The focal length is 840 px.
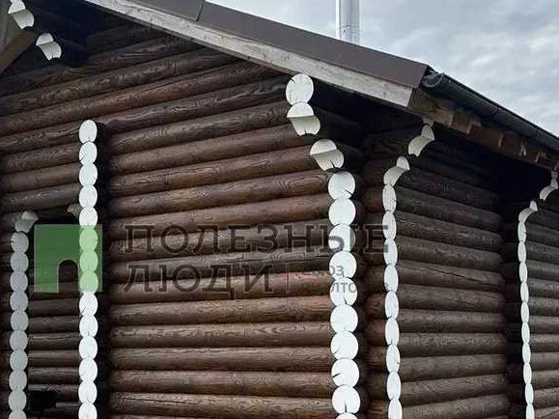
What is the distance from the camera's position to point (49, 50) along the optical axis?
7228 millimetres

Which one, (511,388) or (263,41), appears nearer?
(263,41)

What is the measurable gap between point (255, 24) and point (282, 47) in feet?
1.00

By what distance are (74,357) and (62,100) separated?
9.89ft

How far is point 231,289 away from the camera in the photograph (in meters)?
6.38

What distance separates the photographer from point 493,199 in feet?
25.3

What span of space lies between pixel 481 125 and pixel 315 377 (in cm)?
204

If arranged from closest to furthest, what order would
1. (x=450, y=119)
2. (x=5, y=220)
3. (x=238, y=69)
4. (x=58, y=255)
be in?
(x=450, y=119) → (x=238, y=69) → (x=5, y=220) → (x=58, y=255)

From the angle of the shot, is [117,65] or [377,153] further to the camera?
[117,65]

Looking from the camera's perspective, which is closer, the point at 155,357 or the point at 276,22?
the point at 276,22

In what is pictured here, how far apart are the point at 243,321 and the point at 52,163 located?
2526 millimetres

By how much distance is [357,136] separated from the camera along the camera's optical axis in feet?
19.3

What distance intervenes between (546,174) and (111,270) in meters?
3.81

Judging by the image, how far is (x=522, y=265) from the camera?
7.75 meters

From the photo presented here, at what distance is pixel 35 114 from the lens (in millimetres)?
7688

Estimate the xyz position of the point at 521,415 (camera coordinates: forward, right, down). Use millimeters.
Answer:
(7600, 2181, 1861)

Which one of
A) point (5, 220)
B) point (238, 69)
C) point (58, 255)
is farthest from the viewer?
point (58, 255)

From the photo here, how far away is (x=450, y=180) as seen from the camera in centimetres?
706

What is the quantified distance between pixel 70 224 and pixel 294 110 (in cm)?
467

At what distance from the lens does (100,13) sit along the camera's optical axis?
7346 mm

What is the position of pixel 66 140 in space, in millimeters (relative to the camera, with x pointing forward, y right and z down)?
(7463, -1919, -623)

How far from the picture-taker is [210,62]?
6678mm

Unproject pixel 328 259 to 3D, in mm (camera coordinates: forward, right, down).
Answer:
(5929, 346, 352)
